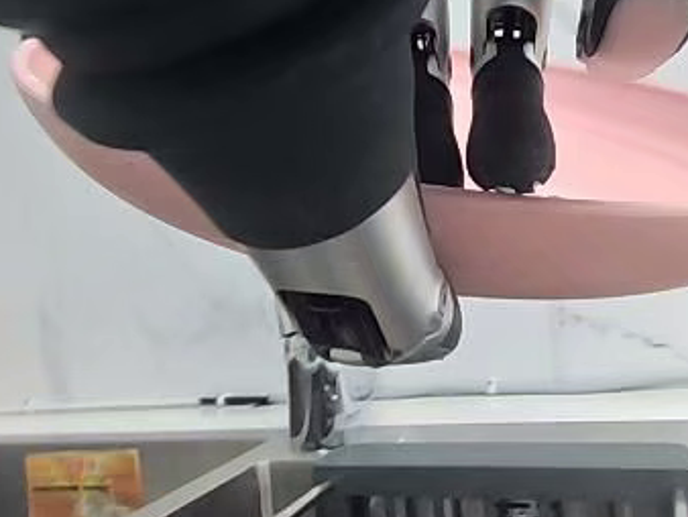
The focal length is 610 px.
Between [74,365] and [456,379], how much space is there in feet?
1.199

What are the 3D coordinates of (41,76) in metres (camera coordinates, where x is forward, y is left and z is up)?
(0.120, 0.056, 0.034)

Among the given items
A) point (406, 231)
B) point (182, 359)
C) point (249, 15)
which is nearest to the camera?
point (249, 15)

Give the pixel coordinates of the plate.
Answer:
(670, 200)

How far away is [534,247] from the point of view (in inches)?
3.66

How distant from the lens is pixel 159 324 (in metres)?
0.558

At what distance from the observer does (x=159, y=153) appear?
0.203 feet

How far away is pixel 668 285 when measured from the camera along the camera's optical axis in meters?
0.101

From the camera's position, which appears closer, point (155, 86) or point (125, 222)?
point (155, 86)

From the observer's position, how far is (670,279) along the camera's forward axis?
100mm

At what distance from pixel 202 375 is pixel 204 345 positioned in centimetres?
2.6

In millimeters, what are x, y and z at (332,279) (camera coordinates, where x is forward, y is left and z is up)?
(81, 1, -3)

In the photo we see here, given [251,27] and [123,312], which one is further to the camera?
[123,312]

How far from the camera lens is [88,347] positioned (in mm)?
594

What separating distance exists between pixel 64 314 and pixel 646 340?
503 millimetres

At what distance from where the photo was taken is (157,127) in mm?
57

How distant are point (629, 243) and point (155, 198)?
0.079 metres

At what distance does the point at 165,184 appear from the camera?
0.341 feet
